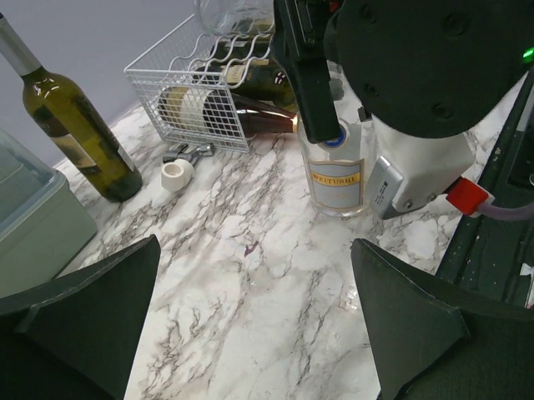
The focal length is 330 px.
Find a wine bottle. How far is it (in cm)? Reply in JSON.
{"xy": [338, 167], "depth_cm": 36.0}
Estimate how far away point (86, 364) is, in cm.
9.1
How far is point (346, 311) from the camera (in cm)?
35.4
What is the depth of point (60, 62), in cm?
63.5
